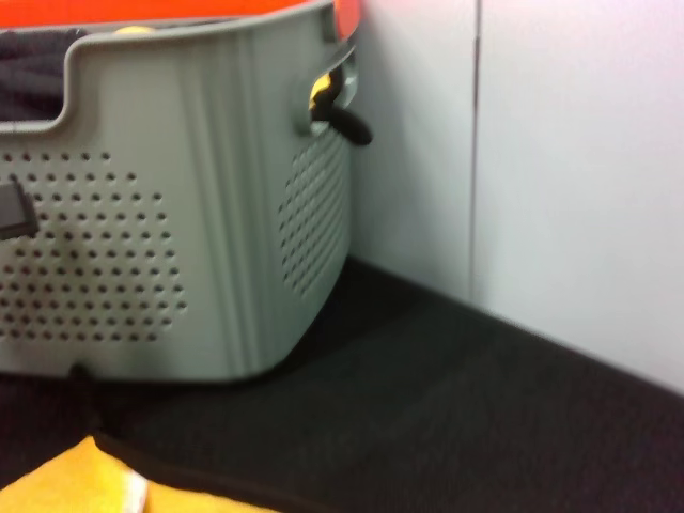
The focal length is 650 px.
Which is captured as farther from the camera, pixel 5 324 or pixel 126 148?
pixel 5 324

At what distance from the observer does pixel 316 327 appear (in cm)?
42.3

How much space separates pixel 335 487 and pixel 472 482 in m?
0.063

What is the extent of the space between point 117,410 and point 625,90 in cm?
32.7

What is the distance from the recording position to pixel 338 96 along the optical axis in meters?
0.394

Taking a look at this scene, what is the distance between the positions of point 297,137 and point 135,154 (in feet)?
0.300

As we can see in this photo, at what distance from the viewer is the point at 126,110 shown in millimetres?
283

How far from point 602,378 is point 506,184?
14.1cm

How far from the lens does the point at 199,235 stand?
12.62 inches

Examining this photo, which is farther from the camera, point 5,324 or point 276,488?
point 5,324

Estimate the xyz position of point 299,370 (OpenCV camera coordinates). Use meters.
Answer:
(-0.029, 0.066, 0.382)

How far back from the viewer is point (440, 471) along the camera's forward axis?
0.988 feet

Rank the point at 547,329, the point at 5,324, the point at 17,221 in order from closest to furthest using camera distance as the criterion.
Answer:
the point at 17,221
the point at 5,324
the point at 547,329

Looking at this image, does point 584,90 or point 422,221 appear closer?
point 584,90

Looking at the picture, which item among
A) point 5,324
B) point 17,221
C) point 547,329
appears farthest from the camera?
point 547,329

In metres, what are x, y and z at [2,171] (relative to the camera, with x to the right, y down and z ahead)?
(-0.160, -0.040, 0.303)

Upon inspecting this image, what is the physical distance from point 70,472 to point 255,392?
0.100m

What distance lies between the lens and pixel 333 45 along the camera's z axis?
1.250 ft

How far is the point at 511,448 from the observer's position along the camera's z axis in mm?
312

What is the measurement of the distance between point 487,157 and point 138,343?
250 millimetres

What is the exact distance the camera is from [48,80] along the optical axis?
292 mm

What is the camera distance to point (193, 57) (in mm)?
272

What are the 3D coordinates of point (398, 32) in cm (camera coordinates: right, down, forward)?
(3.4, -15.7, 45.2)
